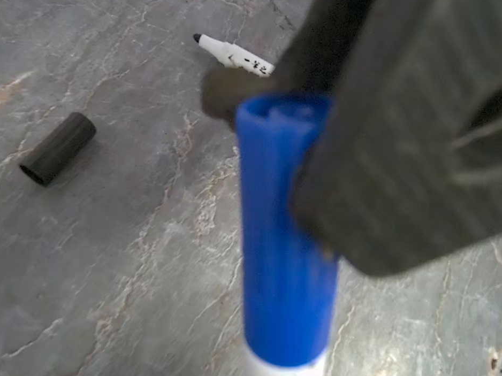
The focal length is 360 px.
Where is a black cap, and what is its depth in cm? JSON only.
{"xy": [47, 159], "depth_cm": 15.7}
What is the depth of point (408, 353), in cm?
17.4
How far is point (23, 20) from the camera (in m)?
0.198
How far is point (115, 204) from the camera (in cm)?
16.9
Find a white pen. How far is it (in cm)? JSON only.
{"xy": [226, 48], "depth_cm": 21.2}
